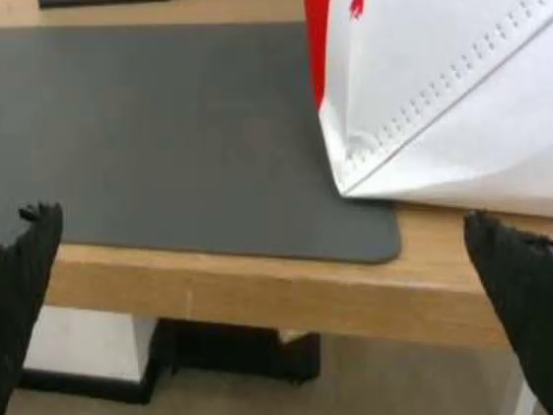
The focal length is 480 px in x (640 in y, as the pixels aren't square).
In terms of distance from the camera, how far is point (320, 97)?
264mm

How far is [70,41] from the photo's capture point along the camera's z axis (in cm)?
51.6

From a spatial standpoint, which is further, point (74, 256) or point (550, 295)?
point (74, 256)

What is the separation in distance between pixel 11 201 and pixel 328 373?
124.4 centimetres

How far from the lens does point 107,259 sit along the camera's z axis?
0.220 meters

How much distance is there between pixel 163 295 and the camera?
0.222 meters

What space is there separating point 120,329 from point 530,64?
1.180 metres

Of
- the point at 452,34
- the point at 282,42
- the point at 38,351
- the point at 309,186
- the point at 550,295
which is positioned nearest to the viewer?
the point at 550,295

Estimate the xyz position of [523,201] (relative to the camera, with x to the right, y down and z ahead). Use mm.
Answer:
(109, -2, 227)

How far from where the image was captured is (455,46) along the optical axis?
213 mm

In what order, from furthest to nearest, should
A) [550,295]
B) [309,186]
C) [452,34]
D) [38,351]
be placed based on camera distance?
[38,351] → [309,186] → [452,34] → [550,295]

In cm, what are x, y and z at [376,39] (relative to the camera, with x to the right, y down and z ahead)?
(4.4, -5.6, 22.3)

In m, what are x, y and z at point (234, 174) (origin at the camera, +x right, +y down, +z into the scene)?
(-0.025, -0.014, 0.278)

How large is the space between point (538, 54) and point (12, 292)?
20.3 centimetres

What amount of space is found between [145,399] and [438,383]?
0.823 m

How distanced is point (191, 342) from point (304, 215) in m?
1.204

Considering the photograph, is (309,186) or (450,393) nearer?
(309,186)

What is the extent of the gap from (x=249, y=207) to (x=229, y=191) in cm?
1.9

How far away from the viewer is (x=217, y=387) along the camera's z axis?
1347 mm

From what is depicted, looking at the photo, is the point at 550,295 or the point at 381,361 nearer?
the point at 550,295

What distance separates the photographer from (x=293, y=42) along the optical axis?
0.500 meters

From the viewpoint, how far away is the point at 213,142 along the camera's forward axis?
312mm

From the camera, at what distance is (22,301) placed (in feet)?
0.314
